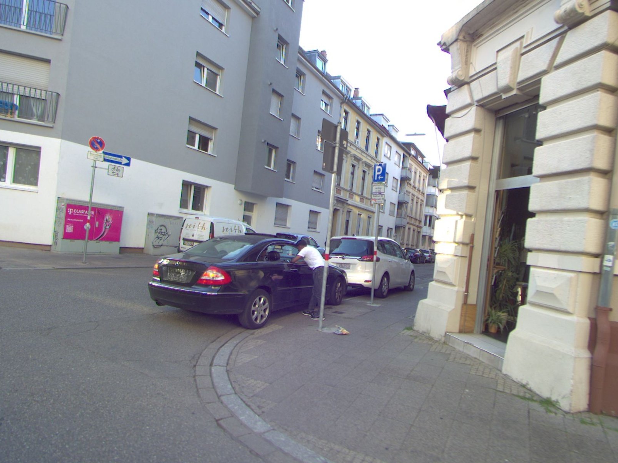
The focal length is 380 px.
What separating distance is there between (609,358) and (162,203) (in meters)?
15.0

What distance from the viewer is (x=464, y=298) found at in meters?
5.62

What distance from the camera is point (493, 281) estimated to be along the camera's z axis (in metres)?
5.80

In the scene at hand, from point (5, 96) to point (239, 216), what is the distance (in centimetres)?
1019

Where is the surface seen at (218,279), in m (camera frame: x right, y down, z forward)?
(-1.28, 0.66, 5.44)

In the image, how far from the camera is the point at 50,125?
469 inches

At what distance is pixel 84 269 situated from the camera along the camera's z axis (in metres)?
10.4

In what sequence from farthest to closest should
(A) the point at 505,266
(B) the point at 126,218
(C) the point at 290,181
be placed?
(C) the point at 290,181 → (B) the point at 126,218 → (A) the point at 505,266

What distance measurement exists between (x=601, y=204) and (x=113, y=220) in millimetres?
13554

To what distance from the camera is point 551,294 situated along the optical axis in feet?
13.4

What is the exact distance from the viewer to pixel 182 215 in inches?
649

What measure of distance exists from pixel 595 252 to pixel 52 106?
14043 millimetres

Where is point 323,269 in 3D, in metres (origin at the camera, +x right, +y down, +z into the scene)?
(0.27, 0.66, 6.81)

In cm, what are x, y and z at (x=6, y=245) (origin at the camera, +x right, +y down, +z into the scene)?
(-923, 42, 1179)

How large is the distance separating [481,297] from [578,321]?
188 centimetres

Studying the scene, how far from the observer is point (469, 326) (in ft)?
18.5

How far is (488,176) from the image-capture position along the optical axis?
223 inches

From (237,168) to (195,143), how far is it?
284 cm

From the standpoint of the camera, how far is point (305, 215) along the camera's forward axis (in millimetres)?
25573

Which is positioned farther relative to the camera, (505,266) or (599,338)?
(505,266)

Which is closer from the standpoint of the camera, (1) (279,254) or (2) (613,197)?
(2) (613,197)

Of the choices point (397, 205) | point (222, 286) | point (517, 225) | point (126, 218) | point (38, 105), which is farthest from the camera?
point (397, 205)

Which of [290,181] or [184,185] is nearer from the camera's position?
[184,185]
